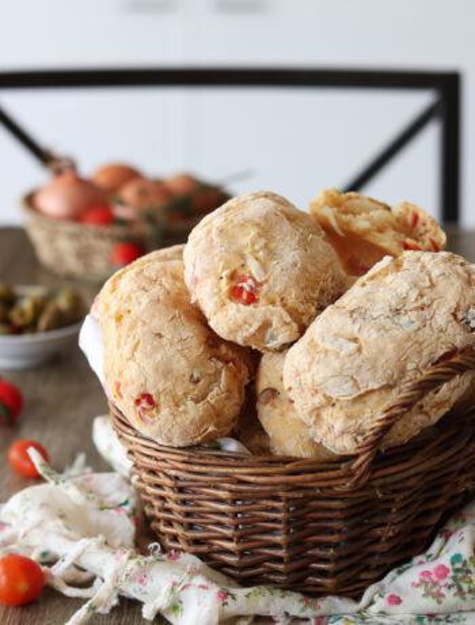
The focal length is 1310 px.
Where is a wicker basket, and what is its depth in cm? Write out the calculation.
Location: (87, 242)
Edge pixels: (31, 242), (183, 242)
Size in the image = 183 - 31 = 152 px
True size ~ 13.8 cm
Distance = focal length * true size / size in the image = 1310 * 13.8 / 152 = 118.9 cm
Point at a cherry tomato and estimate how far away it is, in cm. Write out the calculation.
Location: (23, 457)
Edge pixels: (22, 440), (27, 476)
Size in the image = sqrt((27 - 22)**2 + (476 - 440)**2) = 36 px
True size ~ 2.3 cm
Distance = focal length * true size / size in the image = 1310 * 2.3 / 36 = 83.7 cm
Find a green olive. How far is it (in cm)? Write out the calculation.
Location: (27, 310)
Edge pixels: (11, 321), (45, 296)
Size in the image = sqrt((45 - 11)**2 + (321 - 296)**2) = 42 px
True size ~ 3.2 cm
Distance = focal length * true size / size in the image = 1310 * 3.2 / 42 = 99.8 cm
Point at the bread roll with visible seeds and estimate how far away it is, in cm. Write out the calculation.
Location: (167, 356)
Edge pixels: (125, 268), (208, 439)
Size in the image = sqrt((208 - 125)**2 + (439 - 268)**2) = 190 px
True size ~ 10.2 cm
Distance = focal length * true size / size in the image = 1310 * 10.2 / 190 = 70.3 cm
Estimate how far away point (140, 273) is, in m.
0.73
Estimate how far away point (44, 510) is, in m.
0.77
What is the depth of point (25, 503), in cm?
77.8
